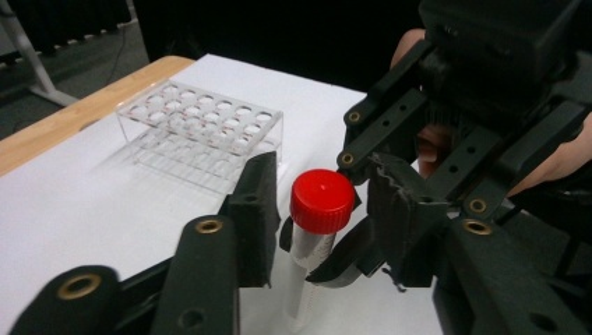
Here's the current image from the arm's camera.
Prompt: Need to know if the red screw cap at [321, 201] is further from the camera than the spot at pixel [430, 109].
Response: no

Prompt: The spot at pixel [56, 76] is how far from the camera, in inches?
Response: 66.7 inches

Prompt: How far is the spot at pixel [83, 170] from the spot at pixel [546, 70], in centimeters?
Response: 40.6 centimeters

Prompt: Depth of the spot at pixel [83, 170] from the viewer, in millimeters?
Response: 339 millimeters

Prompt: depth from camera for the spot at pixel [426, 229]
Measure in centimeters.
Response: 7.0 centimeters

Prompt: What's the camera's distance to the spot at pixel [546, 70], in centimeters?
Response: 11.2 centimeters

